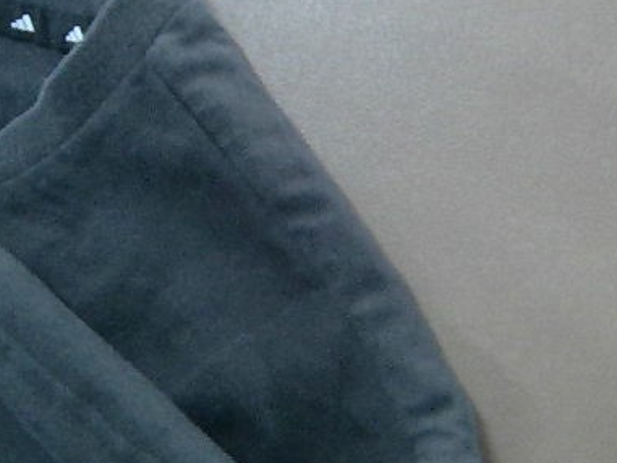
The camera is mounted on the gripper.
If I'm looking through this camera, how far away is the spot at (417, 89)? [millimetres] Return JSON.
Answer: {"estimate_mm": 171}
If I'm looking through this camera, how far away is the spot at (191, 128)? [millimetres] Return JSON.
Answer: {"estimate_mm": 176}
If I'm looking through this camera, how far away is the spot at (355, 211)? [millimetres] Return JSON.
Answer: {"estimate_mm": 171}
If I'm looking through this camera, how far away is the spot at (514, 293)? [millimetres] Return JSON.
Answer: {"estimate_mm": 158}
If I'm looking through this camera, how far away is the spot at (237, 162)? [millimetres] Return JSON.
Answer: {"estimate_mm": 173}
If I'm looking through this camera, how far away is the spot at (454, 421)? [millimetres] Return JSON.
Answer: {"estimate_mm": 154}
